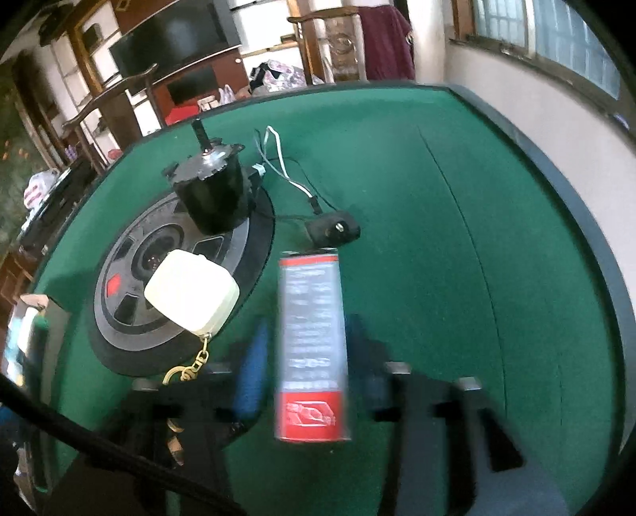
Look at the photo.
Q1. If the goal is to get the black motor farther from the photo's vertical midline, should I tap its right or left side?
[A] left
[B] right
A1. [B]

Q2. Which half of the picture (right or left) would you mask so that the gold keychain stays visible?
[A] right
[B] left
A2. [A]

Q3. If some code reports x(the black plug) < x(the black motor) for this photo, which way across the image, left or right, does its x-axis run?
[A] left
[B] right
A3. [A]

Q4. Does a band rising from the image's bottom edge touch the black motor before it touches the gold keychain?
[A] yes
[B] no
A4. [B]

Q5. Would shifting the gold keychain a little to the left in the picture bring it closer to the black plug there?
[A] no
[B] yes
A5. [A]

